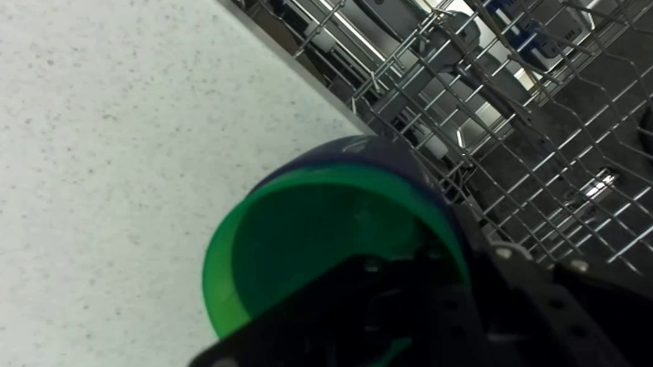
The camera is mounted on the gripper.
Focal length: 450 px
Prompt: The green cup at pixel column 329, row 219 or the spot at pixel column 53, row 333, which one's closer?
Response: The green cup at pixel column 329, row 219 is the nearer one.

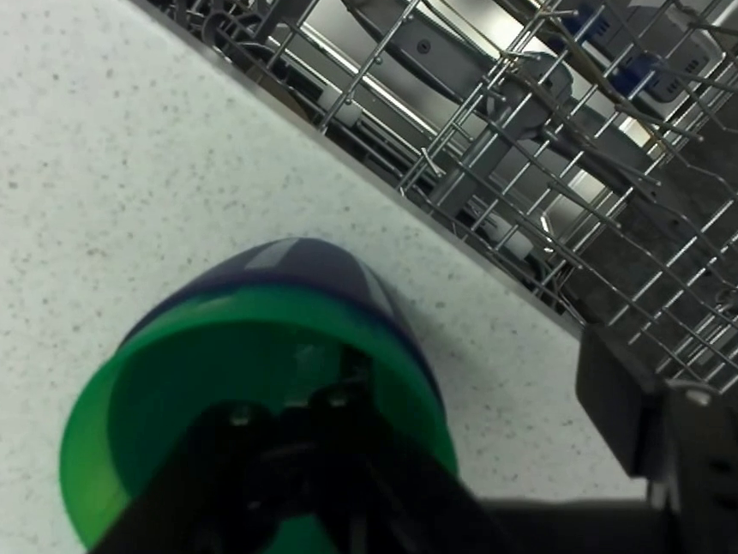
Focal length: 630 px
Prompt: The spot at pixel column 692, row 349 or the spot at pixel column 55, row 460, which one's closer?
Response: The spot at pixel column 55, row 460 is the nearer one.

